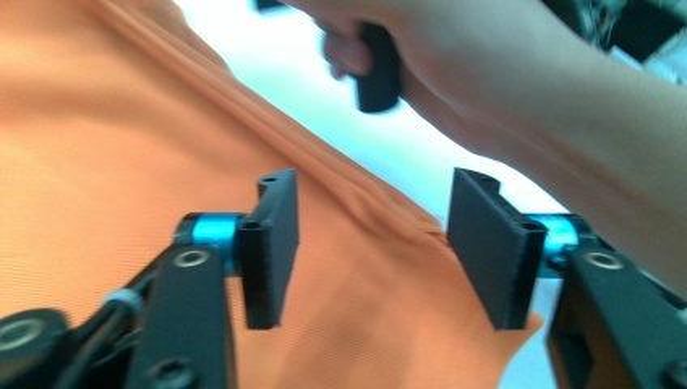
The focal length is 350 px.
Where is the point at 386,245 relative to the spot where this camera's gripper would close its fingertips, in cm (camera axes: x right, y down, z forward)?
(1.2, 2.4, 6.7)

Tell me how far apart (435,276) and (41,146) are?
19.0 centimetres

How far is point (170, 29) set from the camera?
19.2 centimetres

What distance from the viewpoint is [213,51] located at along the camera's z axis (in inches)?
7.92

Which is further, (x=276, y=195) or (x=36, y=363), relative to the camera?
(x=276, y=195)

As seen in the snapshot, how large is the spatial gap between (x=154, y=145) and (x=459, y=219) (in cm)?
14.5

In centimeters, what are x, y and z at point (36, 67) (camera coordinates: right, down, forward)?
(-14.4, -6.0, 16.3)

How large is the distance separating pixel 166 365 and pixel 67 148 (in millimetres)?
153

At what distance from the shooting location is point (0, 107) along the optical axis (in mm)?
154

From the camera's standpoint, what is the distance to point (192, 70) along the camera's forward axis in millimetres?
182

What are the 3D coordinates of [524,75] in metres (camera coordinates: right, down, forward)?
(0.063, -0.042, 0.122)

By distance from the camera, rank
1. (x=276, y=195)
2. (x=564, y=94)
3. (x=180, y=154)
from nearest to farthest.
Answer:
(x=276, y=195) < (x=564, y=94) < (x=180, y=154)

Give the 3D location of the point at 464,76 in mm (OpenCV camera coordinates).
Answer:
(44, -43, 127)

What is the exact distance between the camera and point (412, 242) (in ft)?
0.587

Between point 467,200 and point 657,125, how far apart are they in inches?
2.99

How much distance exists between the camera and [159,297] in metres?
0.060

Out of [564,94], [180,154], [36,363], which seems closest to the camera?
[36,363]

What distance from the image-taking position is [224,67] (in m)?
0.199

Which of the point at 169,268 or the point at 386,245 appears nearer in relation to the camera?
the point at 169,268

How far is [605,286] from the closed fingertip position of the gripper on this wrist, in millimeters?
63

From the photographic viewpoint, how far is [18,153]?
149mm

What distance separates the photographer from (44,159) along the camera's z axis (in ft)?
0.495

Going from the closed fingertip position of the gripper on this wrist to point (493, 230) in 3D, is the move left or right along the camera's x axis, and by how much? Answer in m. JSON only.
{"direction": "right", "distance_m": 0.026}

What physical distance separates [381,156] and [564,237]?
152 millimetres

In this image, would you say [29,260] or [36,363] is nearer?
[36,363]

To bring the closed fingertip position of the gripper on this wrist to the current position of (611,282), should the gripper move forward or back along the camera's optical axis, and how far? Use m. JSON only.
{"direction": "back", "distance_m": 0.048}

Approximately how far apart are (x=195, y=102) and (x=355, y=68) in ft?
0.283
